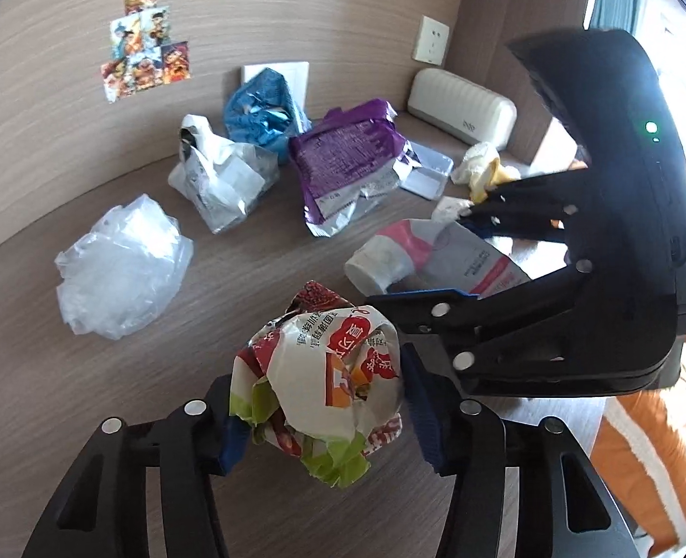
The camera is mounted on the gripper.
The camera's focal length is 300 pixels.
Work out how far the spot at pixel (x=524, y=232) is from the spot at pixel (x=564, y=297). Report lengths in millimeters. 65 mm
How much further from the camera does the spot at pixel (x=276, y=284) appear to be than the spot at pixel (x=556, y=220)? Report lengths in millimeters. 55 mm
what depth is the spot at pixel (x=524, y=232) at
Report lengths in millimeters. 138 mm
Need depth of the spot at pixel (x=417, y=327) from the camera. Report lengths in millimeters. 126 mm
